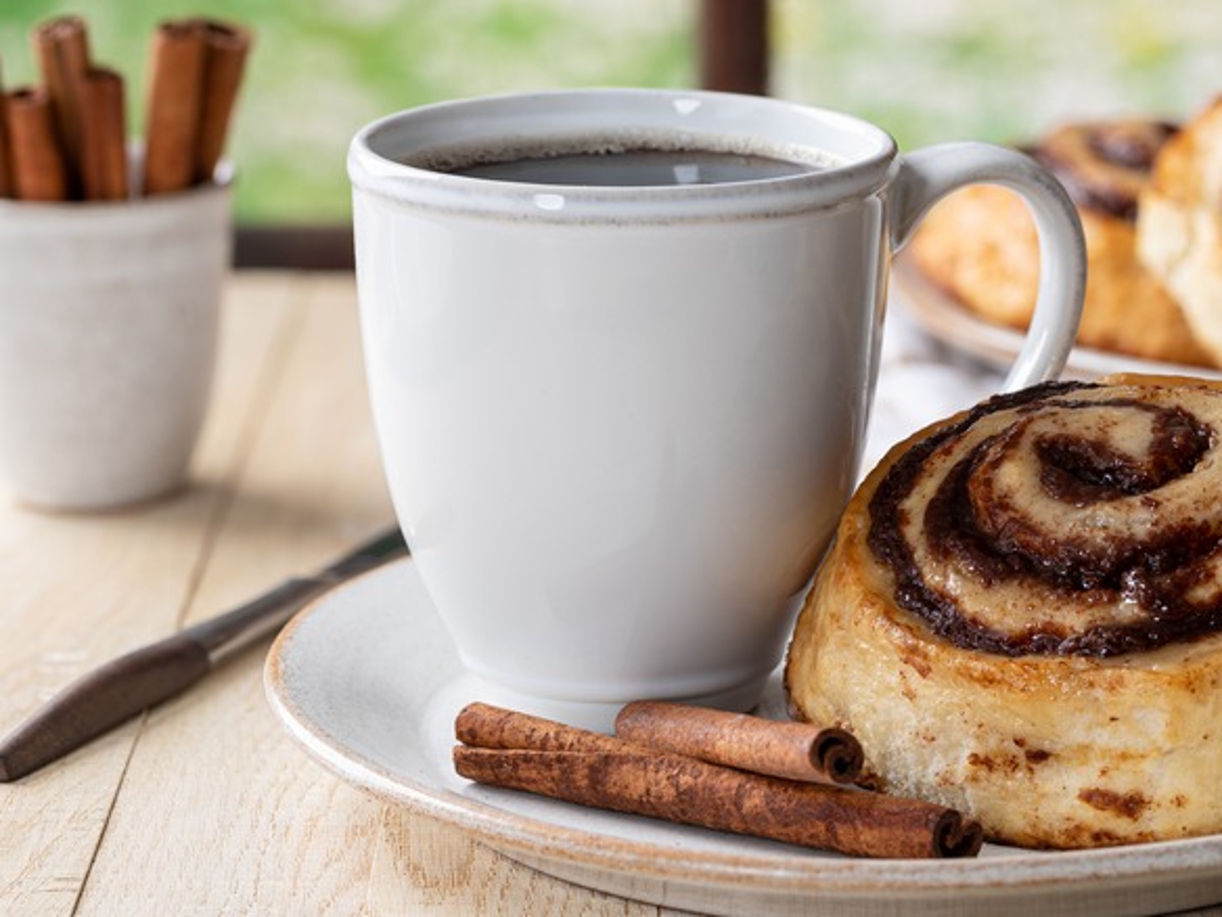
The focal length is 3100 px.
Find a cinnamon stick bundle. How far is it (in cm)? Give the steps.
Position in the image: (702, 792)
Edge pixels: (459, 746), (978, 846)
Apparent span = √((978 - 459)² + (846 - 746)²) = 529 px
Real span ≈ 8.1 cm
Distance from the camera = focal length · real span / apparent span = 3100 · 8.1 / 529 = 47.5 cm
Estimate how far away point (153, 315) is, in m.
0.685
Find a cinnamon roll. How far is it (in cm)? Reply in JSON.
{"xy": [1124, 616], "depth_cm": 46.7}
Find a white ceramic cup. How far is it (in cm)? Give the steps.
Position in the image: (639, 373)
Edge pixels: (438, 612), (858, 122)
Apparent span = √((858 - 438)² + (612 - 122)²) = 645 px
Real span ≈ 10.4 cm
Distance from the camera = focal length · real span / apparent span = 3100 · 10.4 / 645 = 50.0 cm
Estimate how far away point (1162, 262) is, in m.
0.704
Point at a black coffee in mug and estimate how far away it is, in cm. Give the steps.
Position in the image: (628, 166)
Edge pixels: (440, 170), (812, 166)
Apparent span = √((812 - 440)² + (170 - 166)²) = 372 px
Real span ≈ 6.4 cm
Distance from the camera = focal length · real span / apparent span = 3100 · 6.4 / 372 = 53.3 cm
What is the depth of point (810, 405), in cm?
50.5
